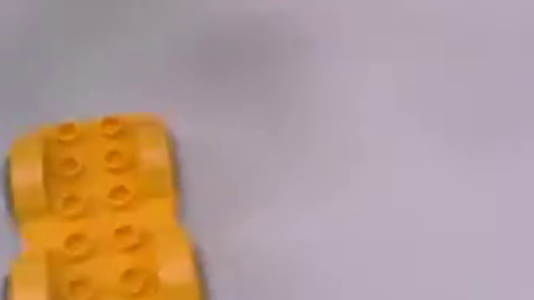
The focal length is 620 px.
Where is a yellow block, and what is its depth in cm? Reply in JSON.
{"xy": [103, 296], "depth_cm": 19.2}
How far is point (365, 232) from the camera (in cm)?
23.9
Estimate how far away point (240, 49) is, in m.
0.306
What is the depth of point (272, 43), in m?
0.310
